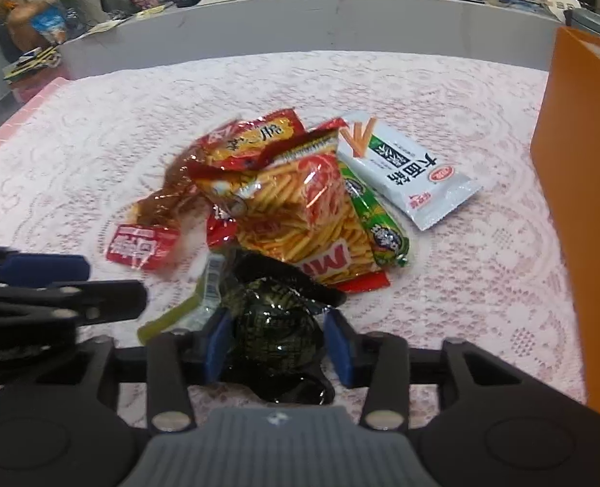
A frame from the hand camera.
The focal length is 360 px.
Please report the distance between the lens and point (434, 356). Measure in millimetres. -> 88 mm
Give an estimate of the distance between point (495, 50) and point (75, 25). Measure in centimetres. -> 202.4 cm
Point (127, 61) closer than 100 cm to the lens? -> no
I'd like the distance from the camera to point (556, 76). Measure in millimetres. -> 190 mm
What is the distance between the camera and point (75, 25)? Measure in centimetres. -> 139.0 cm
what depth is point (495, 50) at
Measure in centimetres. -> 113.4 cm
